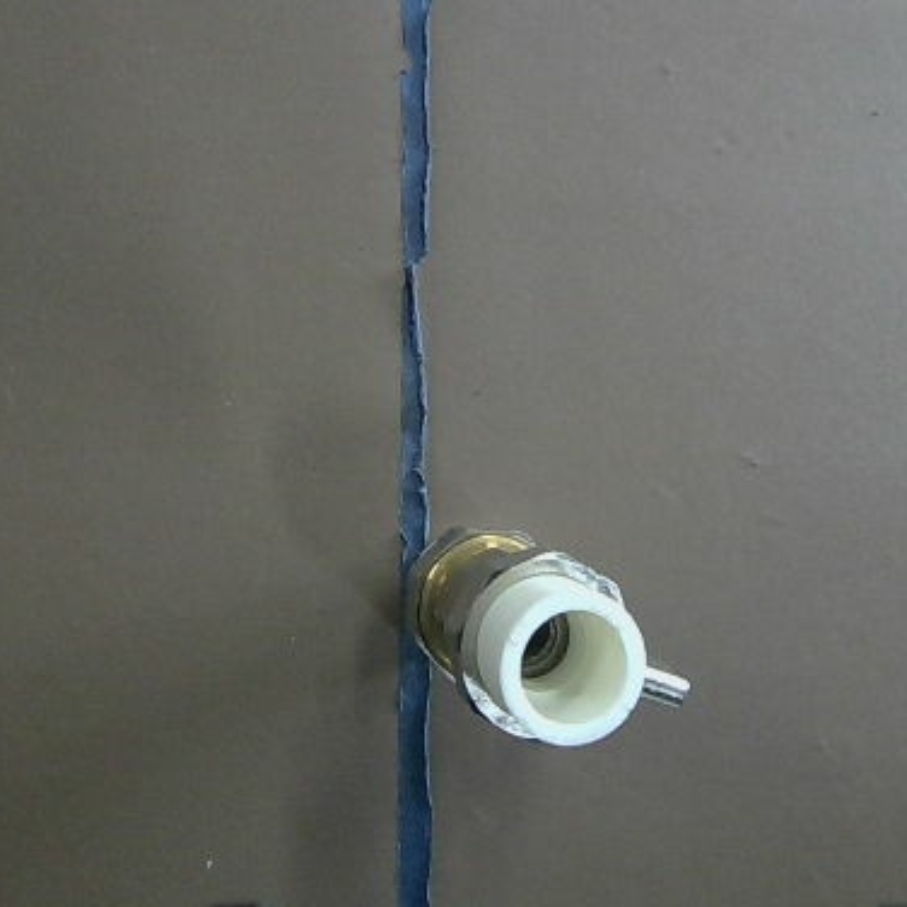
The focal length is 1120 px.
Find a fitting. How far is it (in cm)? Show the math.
Pixel: (572, 664)
Endpoints: (468, 698), (607, 578)
Span in pixels = sqrt((607 - 468)^2 + (698 - 578)^2) = 184 px
Real span: about 4.0 cm
Distance = focal length * real span / span in pixels = 1120 * 4.0 / 184 = 24.3 cm
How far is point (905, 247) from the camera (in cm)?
37.3
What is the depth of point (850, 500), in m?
0.363
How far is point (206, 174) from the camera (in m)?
0.316
